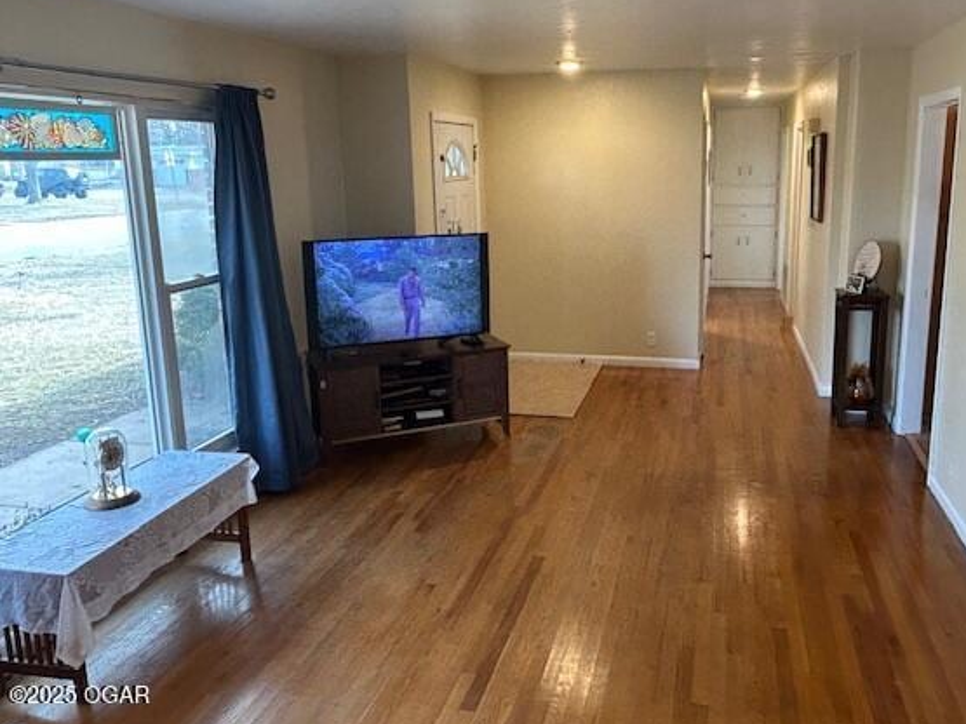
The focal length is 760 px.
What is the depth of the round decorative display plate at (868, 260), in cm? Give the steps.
Endpoints: (876, 240), (861, 276)
Physical size ≈ 24.5 cm
Apparent size = √((876 − 861)² + (276 − 240)²) = 39 px
Depth = focal length × physical size ÷ apparent size = 760 × 24.5 ÷ 39 = 477.4 cm
